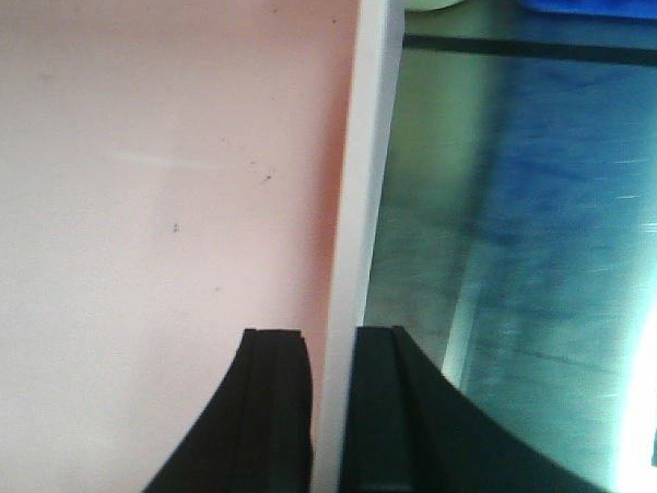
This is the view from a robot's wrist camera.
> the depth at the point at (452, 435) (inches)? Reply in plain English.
The estimated depth of the point at (452, 435) from the camera is 3.0 inches.
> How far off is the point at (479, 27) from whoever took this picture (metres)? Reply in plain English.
The point at (479, 27) appears at a camera distance of 0.421 metres.
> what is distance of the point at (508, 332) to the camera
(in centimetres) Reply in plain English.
The estimated depth of the point at (508, 332) from the camera is 32.7 centimetres.
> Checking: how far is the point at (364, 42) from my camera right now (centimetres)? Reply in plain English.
The estimated depth of the point at (364, 42) from the camera is 10.9 centimetres.
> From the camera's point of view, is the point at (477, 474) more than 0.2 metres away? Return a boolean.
false
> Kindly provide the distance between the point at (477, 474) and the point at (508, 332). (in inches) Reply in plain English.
The point at (477, 474) and the point at (508, 332) sit about 10.8 inches from each other.
